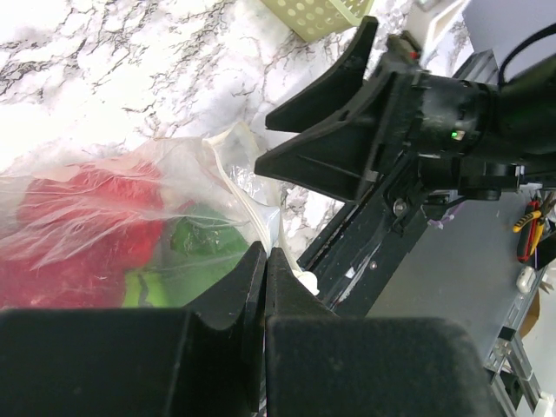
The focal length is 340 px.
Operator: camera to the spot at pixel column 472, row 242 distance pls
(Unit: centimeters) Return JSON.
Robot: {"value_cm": 65.3}
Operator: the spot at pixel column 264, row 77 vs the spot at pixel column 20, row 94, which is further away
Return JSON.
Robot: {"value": "spot at pixel column 264, row 77"}
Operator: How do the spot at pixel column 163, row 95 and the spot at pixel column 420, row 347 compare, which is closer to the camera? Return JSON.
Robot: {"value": "spot at pixel column 420, row 347"}
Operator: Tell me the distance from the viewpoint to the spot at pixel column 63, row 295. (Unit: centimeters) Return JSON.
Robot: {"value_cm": 25.4}
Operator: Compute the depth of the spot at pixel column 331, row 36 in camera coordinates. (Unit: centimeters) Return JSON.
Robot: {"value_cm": 42.8}
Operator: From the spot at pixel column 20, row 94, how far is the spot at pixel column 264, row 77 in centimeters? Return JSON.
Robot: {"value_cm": 22.6}
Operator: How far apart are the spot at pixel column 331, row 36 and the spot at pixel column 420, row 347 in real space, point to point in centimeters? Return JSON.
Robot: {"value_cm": 46.5}
